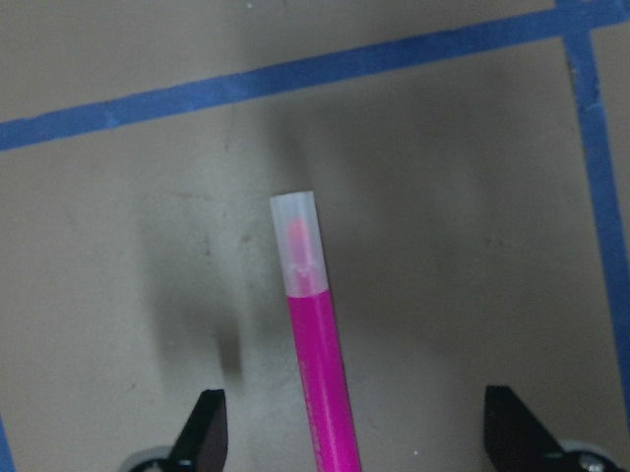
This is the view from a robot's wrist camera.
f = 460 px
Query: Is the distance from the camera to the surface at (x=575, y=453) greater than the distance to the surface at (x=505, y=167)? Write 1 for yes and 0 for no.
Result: 0
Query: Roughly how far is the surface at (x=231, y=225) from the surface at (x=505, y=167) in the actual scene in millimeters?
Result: 102 millimeters
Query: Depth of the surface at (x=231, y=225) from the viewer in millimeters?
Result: 166 millimeters
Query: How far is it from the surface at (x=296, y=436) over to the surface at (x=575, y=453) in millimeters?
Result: 99 millimeters
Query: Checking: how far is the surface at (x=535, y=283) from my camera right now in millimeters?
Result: 169 millimeters
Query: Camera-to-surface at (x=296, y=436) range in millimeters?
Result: 173 millimeters
